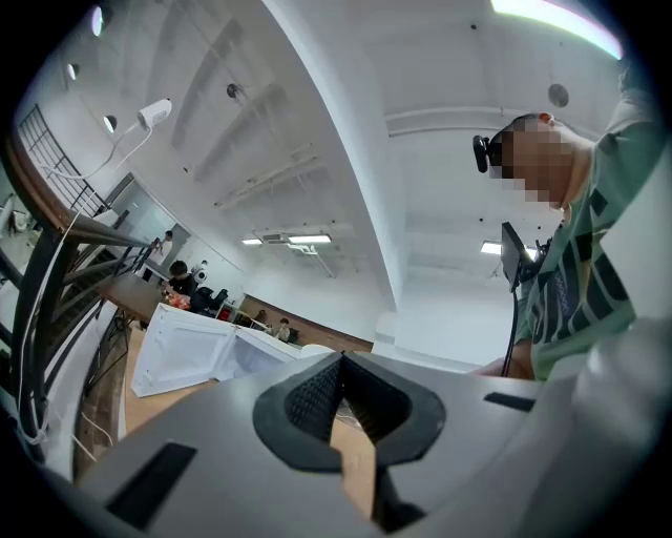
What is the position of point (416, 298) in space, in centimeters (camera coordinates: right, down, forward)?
(163.5, 55.5, 314.5)

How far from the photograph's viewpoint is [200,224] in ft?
13.94

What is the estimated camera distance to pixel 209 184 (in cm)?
374.8

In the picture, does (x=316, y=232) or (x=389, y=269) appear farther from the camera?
(x=316, y=232)

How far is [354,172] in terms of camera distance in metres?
1.00

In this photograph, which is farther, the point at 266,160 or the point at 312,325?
the point at 312,325

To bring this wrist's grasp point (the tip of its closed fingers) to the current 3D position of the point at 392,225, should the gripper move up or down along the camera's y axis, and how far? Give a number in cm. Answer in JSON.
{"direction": "up", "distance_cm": 67.4}

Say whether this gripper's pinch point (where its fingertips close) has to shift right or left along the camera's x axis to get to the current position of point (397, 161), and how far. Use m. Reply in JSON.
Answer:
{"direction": "right", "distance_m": 0.785}

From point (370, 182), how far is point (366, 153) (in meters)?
0.26

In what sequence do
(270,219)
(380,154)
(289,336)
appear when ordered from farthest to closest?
(270,219)
(289,336)
(380,154)

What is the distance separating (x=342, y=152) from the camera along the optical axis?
89.5 cm

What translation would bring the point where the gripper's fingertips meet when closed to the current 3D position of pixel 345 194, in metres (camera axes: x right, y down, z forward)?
(0.048, -0.679, 1.087)

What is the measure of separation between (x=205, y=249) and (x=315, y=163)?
4.88m

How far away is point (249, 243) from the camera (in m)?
4.74

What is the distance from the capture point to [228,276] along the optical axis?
17.133 feet

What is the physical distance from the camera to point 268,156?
248.7 centimetres

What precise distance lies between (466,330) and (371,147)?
10.880 ft

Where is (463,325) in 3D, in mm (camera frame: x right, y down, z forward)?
(2382, 1005, 2503)

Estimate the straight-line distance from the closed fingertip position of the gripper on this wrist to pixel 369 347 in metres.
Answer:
3.52

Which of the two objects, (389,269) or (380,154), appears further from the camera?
(389,269)

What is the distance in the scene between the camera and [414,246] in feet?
9.75

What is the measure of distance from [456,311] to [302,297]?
3808mm

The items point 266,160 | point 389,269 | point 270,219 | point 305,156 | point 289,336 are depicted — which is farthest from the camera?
point 270,219

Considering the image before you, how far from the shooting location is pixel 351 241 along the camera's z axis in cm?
348.1

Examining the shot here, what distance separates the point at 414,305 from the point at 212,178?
246.89 inches

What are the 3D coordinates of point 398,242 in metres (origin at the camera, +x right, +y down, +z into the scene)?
(0.939, -0.483, 2.397)

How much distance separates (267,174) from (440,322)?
4574 millimetres
